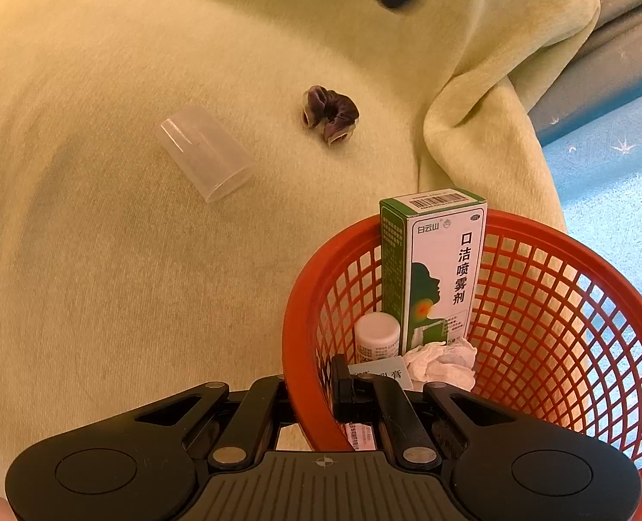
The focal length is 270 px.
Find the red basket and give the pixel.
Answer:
(542, 288)

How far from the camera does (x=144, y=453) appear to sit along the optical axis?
42mm

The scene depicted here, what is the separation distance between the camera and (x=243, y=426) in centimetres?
6.1

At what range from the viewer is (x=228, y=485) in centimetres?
3.9

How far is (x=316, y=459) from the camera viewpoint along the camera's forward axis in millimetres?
50

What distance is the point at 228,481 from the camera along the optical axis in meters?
0.040

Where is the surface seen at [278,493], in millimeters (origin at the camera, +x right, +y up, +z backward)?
(-8, -47, -39)

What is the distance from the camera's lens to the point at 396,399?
0.075m

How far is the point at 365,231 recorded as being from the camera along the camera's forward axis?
162mm

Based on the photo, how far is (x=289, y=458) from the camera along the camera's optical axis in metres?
0.051

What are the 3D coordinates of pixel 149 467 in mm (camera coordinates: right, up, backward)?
(-39, -47, -38)
